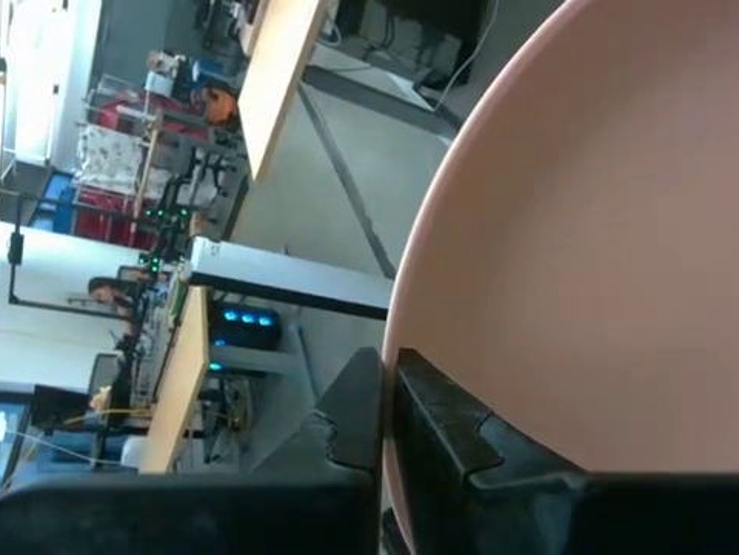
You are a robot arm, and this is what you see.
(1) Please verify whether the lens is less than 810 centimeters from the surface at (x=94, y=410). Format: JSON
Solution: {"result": true}
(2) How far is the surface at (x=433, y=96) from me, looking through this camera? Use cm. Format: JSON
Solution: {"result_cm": 217.3}
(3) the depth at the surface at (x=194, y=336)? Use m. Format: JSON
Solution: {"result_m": 2.382}
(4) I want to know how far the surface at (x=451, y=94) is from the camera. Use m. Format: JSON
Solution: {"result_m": 2.093}
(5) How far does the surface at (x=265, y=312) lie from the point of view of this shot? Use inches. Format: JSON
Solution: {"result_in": 127.4}
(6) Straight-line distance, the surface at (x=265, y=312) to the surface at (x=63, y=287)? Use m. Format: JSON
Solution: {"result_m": 2.207}
